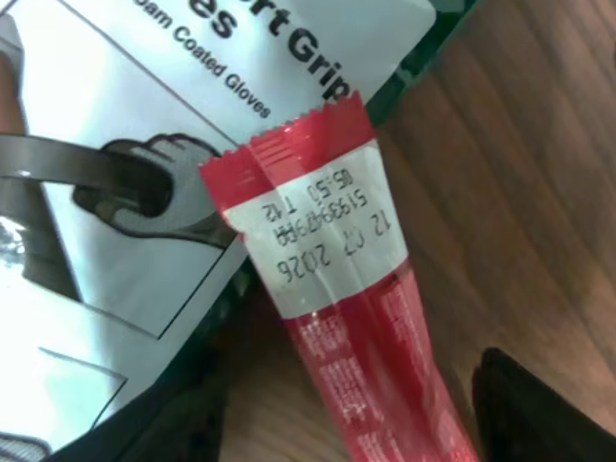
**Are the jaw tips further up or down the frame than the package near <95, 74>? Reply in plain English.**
In the frame, the jaw tips appear further down.

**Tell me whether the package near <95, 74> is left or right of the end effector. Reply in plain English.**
From what I can see, left.

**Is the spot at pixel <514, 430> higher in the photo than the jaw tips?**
No.

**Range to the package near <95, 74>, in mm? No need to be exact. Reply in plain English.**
Maybe 72 mm.

